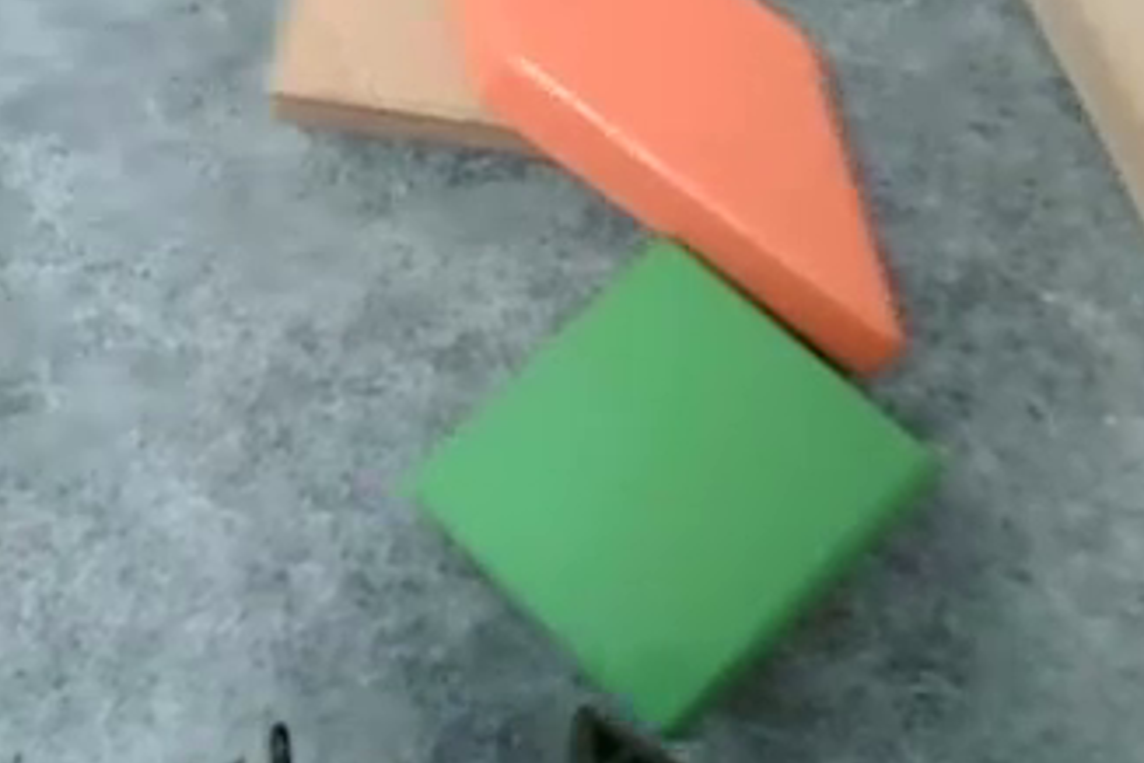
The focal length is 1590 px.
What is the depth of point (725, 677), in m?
0.136
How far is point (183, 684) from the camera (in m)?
0.153
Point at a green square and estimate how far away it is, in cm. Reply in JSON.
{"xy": [669, 481], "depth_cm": 13.9}
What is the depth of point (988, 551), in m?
0.145
